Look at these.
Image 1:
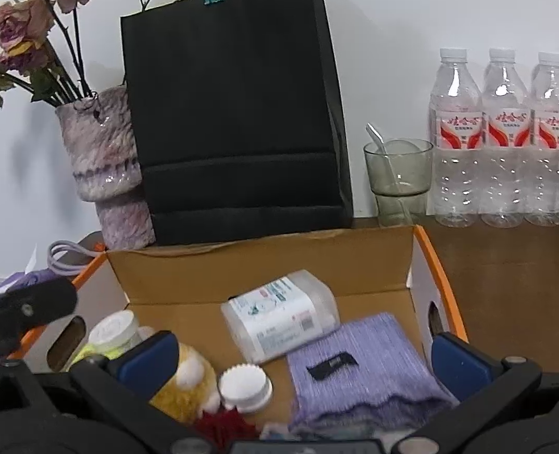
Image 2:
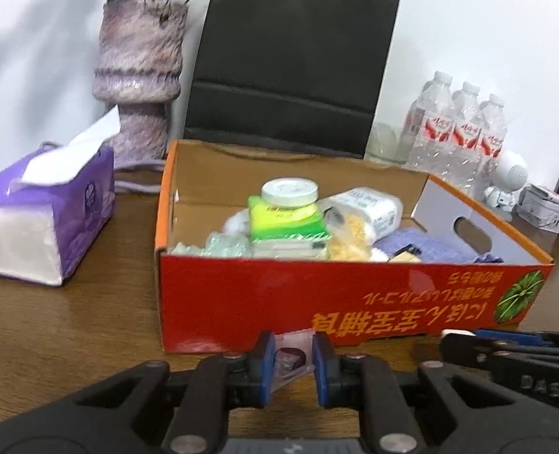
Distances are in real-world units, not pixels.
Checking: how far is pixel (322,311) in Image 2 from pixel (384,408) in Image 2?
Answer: The distance is about 0.134 metres.
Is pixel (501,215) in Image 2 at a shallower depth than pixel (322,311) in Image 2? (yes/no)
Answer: No
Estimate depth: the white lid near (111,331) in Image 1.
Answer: I'd estimate 0.248 metres.
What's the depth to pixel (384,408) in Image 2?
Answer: The camera is 0.068 metres from pixel (384,408) in Image 2.
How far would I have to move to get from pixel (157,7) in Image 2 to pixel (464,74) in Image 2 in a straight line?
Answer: My estimate is 0.526 metres.
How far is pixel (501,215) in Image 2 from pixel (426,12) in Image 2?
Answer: Approximately 0.411 metres.
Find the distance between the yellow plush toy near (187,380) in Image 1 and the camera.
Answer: 0.233 metres, roughly.
